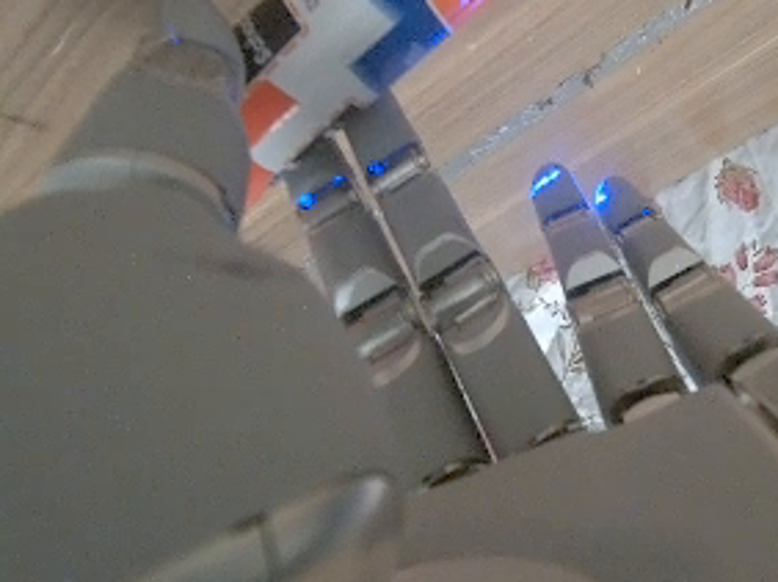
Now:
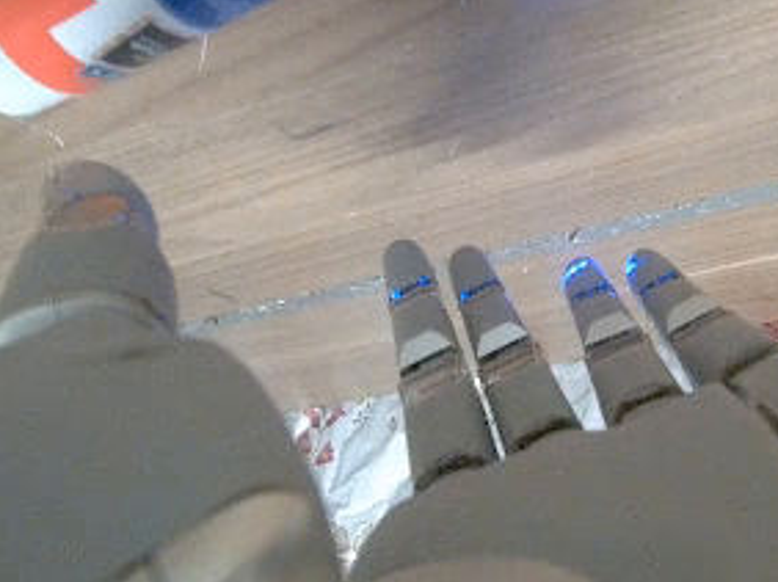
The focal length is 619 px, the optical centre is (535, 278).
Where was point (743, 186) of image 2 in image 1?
out of view
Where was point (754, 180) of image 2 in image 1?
out of view
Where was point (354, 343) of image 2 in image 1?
[473, 226]
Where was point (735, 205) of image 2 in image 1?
out of view
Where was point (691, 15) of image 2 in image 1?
out of view
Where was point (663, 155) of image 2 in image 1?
out of view
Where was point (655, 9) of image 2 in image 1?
out of view
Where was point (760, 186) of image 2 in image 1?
out of view
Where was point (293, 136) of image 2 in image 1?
out of view
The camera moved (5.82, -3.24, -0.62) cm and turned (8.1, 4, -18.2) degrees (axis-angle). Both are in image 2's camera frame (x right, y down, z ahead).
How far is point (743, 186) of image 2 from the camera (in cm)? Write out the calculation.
In image 1: out of view, so can't triangulate
Estimated depth ≈ 28.8 cm
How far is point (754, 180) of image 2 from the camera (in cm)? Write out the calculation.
In image 1: out of view, so can't triangulate
Estimated depth ≈ 28.4 cm
